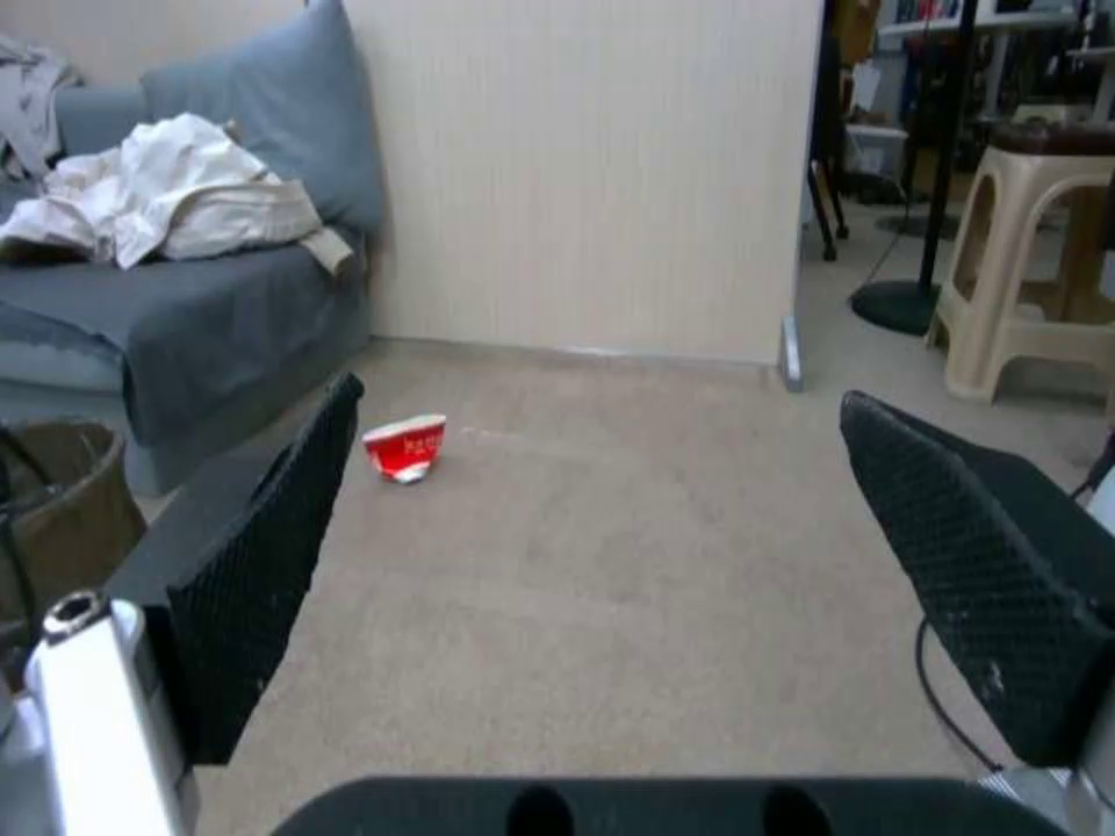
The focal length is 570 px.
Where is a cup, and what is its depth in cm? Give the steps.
Position in the image: (404, 446)
Endpoints: (371, 461), (441, 442)
Apparent size = √((441 - 371)² + (461 - 442)²) = 73 px
Actual size ≈ 13.4 cm
Depth = focal length · actual size / apparent size = 570 · 13.4 / 73 = 104.6 cm
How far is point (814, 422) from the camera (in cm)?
122.6
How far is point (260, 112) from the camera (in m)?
1.421
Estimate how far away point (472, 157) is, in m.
1.495
